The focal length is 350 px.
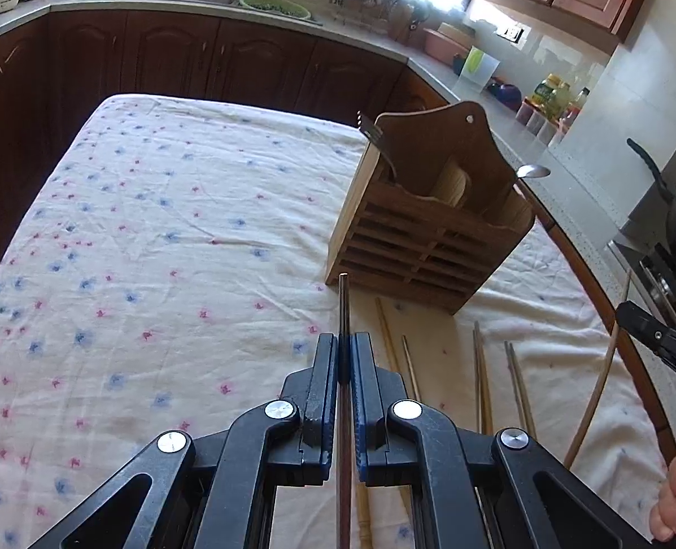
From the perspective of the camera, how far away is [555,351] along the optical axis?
14.18 inches

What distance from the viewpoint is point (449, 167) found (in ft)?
0.902

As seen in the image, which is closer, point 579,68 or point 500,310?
point 500,310

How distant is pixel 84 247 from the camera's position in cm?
24.3

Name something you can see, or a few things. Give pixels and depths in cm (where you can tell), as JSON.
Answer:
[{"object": "white flowered cloth", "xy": [158, 234], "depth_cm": 28.4}, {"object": "wooden utensil holder", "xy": [430, 244], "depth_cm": 27.9}, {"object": "stove", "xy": [669, 287]}, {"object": "metal chopstick", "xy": [344, 313]}]

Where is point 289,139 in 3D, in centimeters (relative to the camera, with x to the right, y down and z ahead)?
(-6.9, -19.1, 46.5)

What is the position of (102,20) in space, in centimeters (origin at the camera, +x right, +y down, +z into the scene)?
(-83.3, -87.2, 75.8)

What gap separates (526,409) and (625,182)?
771mm

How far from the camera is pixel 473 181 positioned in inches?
11.58

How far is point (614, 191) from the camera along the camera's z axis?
2.291ft

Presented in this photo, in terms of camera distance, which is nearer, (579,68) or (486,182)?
(486,182)

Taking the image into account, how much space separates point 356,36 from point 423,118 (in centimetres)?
113.8

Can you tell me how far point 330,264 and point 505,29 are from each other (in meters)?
1.771

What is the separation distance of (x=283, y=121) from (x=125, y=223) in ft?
0.989

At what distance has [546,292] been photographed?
441 mm

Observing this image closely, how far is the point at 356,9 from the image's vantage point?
124.3cm

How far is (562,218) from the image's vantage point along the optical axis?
56.5cm

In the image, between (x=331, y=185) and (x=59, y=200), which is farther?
(x=331, y=185)
